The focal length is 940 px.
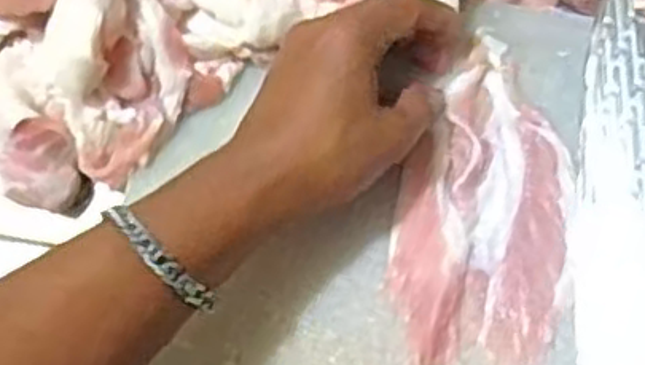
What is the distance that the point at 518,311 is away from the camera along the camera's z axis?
1.453 feet

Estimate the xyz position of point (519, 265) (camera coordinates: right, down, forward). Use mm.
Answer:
(94, 40, 447)

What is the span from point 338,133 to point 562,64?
0.152 meters

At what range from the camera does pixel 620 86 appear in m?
0.430

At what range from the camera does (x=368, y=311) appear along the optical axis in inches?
17.55

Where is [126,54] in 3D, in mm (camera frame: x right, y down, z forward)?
(-95, -62, 463)

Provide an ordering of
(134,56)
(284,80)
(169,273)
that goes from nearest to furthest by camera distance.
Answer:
(169,273)
(284,80)
(134,56)

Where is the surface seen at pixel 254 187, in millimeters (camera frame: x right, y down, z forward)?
(-28, 2, 384)

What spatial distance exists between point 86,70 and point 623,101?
0.833 ft

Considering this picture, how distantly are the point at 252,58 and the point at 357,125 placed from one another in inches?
3.82

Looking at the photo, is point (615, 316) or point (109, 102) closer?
point (615, 316)

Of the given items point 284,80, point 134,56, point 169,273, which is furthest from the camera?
point 134,56

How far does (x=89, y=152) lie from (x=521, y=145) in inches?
8.47

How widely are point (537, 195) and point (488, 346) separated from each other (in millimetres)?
79

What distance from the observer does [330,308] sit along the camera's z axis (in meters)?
0.450

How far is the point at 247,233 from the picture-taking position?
38.6 cm

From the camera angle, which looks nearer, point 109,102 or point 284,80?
point 284,80

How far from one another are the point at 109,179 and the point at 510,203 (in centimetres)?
20.0

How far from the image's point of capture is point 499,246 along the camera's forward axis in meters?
0.455

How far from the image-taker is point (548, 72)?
0.484 m

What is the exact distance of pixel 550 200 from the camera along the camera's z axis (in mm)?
458

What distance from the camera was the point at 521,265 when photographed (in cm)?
44.7

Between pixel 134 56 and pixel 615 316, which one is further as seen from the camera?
pixel 134 56
